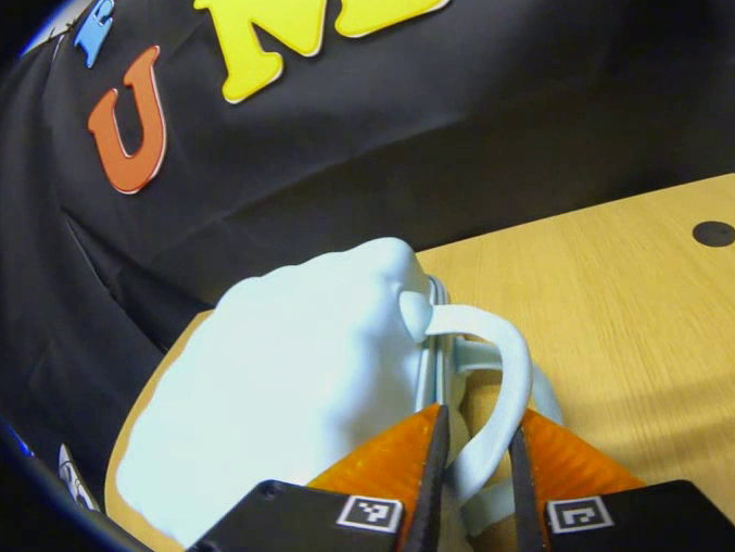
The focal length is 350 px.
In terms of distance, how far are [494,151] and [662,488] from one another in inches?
15.81

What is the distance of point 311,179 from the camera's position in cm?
45.3

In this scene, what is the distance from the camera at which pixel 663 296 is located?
8.56 inches

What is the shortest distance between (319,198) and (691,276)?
0.460 metres

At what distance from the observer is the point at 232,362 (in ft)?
0.631

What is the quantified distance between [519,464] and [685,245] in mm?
334

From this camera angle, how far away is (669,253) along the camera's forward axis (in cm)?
24.5

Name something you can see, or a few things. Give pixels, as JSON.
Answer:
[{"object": "single curved handle", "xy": [496, 380]}]

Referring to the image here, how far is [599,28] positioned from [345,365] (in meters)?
0.433

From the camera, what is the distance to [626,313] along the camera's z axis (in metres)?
0.231

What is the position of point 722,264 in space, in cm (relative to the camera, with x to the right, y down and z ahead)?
(32.4, -0.9, 19.3)

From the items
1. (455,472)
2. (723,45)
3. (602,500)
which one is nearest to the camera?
(602,500)

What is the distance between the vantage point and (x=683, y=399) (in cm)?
14.5

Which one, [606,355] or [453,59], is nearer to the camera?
[606,355]

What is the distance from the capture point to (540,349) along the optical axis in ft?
0.849

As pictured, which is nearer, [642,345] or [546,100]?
[642,345]

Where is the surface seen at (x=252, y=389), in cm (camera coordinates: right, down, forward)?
(-6.2, 6.3, 16.0)

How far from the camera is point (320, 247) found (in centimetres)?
52.8
